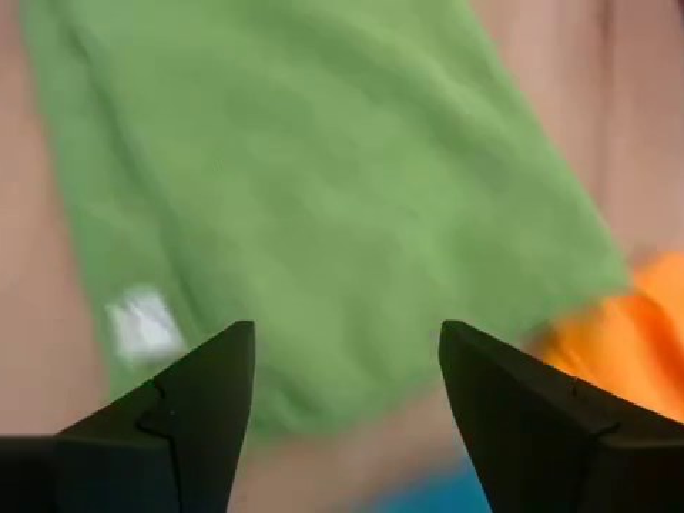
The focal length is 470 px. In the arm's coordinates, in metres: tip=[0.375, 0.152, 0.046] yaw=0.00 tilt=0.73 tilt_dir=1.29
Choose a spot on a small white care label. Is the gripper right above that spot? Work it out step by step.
Small white care label: at (148, 335)
Going straight down, the gripper lands at: (299, 365)
Error right in the picture ≈ -0.052 m
Error up in the picture ≈ 0.008 m
Picture right, in the arm's axes = (cos(yaw), sin(yaw)) = (cos(0.00), sin(0.00)) = (1.000, 0.000)
Picture up, in the arm's axes = (-sin(yaw), cos(yaw)) = (0.000, 1.000)
Move = error right * picture right + error up * picture up = -0.052 * (1.000, 0.000) + 0.008 * (0.000, 1.000) = (-0.052, 0.008) m
New position = tip + move = (0.375, 0.152) + (-0.052, 0.008) = (0.323, 0.160) m
Distance to move = sqrt((-0.052)^2 + 0.008^2) = 0.053 m
Lined up (within 0.02 m)? 0.053 >= 0.02, so no
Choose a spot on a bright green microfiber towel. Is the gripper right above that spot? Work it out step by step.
Bright green microfiber towel: at (317, 183)
Going straight down, the gripper lands at: (299, 365)
Error right in the picture ≈ 0.006 m
Error up in the picture ≈ 0.072 m
Picture right, in the arm's axes = (cos(yaw), sin(yaw)) = (cos(0.00), sin(0.00)) = (1.000, 0.000)
Picture up, in the arm's axes = (-sin(yaw), cos(yaw)) = (0.000, 1.000)
Move = error right * picture right + error up * picture up = 0.006 * (1.000, 0.000) + 0.072 * (0.000, 1.000) = (0.006, 0.072) m
New position = tip + move = (0.375, 0.152) + (0.006, 0.072) = (0.381, 0.224) m
Distance to move = sqrt(0.006^2 + 0.072^2) = 0.072 m
Lined up (within 0.02 m)? 0.072 >= 0.02, so no
